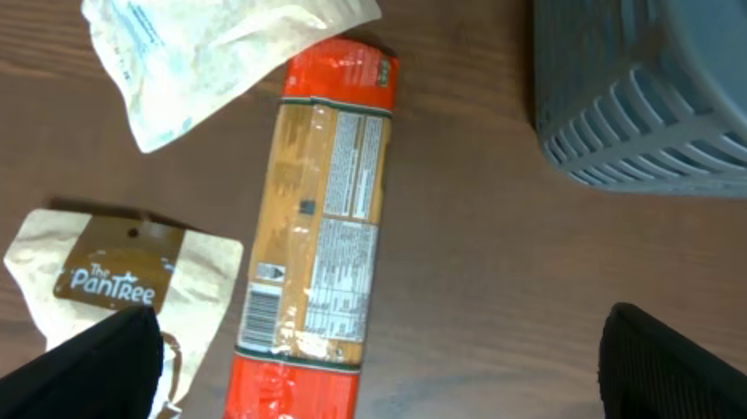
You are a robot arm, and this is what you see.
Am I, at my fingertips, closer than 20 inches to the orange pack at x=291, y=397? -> yes
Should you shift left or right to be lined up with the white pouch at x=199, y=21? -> left
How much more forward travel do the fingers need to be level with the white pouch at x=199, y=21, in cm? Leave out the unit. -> 31.9
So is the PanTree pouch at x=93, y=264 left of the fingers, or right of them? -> left
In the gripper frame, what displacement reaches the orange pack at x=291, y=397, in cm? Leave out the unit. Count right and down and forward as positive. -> [-4.8, 22.3, 16.4]
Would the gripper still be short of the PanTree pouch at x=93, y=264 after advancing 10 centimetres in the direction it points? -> yes
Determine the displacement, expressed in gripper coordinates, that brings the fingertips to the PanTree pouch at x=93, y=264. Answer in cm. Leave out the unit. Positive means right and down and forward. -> [-18.5, 15.2, 21.2]
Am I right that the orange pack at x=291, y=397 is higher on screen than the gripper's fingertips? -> no
